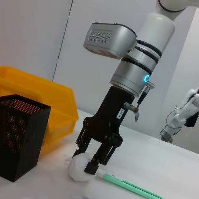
the crumpled white paper ball near (77, 170) or the spot at pixel (45, 156) farther away: the spot at pixel (45, 156)
the yellow plastic bin near (13, 90) or the spot at pixel (0, 75) farther away: the spot at pixel (0, 75)
the spot at pixel (19, 157) or the spot at pixel (45, 6) farther away: the spot at pixel (45, 6)
